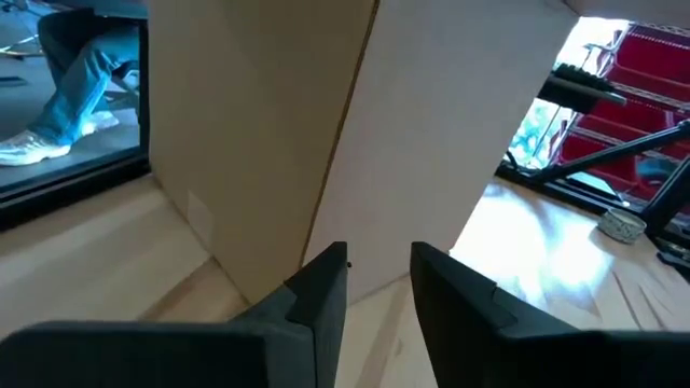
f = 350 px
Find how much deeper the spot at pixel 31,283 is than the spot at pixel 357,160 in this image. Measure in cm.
4.4 cm
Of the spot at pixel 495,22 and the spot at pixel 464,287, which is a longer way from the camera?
The spot at pixel 495,22
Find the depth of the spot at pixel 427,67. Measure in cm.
18.7 cm
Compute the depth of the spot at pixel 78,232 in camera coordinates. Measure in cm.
28.3 cm
